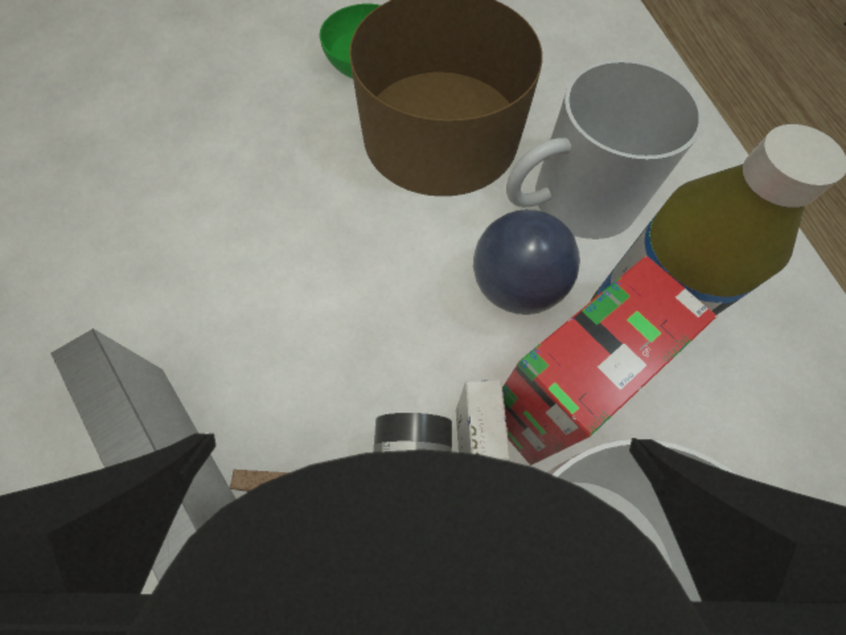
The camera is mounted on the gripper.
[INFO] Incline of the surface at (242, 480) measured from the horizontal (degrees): 1°
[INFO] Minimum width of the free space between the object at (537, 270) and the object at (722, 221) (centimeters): 1.9 cm
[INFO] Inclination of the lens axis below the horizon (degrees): 66°
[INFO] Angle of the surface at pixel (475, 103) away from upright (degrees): 90°
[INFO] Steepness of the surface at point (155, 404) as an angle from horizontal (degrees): 90°
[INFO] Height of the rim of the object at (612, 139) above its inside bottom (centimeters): 7.8 cm
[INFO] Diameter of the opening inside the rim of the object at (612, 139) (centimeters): 7.9 cm
